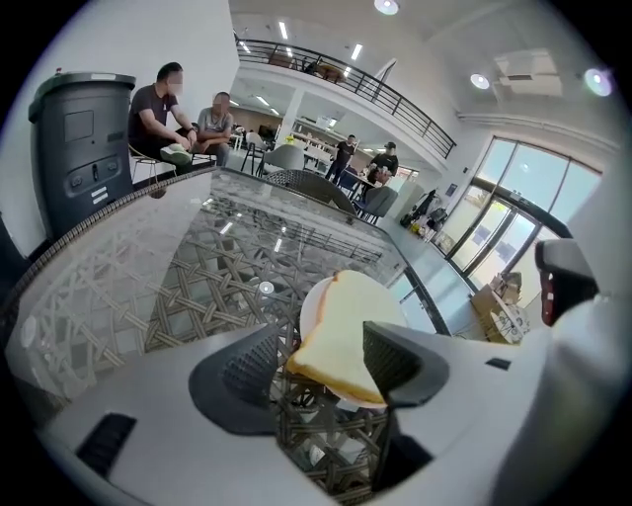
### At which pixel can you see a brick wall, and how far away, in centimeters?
No brick wall in this image

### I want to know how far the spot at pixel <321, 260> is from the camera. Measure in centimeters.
25.3

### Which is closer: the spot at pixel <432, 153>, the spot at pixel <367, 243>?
spot at pixel <367, 243>

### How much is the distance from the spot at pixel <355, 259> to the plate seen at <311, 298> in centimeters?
17.3

